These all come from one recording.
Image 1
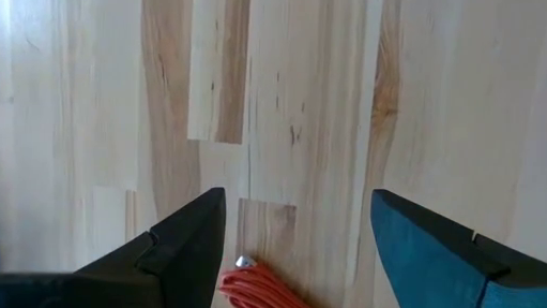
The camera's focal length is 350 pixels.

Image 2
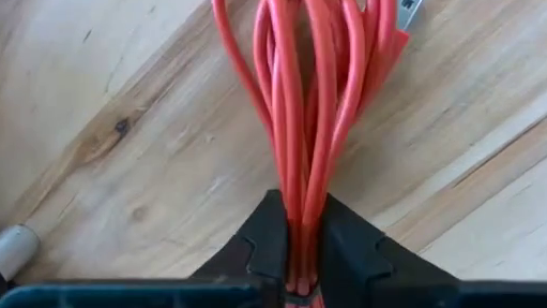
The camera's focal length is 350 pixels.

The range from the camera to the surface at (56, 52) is nine centimetres.
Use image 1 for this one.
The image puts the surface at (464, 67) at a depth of twenty-one centimetres.
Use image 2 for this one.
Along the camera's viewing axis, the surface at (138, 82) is nine centimetres out.
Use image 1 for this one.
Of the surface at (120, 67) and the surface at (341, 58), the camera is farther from the surface at (120, 67).
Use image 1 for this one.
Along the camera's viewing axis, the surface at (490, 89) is twenty-one centimetres out.
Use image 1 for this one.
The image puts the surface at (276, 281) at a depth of twenty-five centimetres.
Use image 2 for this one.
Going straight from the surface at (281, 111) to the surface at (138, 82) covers four centimetres.
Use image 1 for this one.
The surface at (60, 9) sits twenty-eight centimetres from the camera.
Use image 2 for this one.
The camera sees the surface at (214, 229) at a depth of ten centimetres.
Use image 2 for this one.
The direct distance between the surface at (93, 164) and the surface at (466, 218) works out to eleven centimetres.
